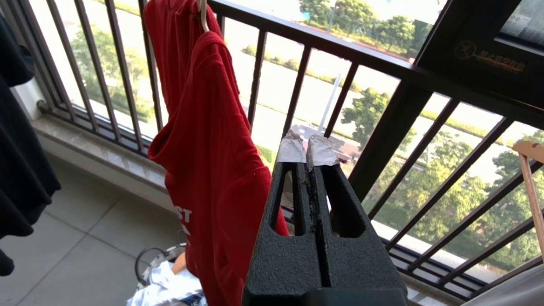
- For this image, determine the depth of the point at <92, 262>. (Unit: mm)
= 1370
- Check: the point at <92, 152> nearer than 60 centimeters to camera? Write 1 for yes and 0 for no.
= 0
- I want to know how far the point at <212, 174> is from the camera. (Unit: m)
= 0.262
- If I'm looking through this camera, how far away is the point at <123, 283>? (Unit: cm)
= 132.8
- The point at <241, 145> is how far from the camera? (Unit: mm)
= 207
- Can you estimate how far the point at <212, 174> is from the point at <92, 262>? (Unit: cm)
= 142.4
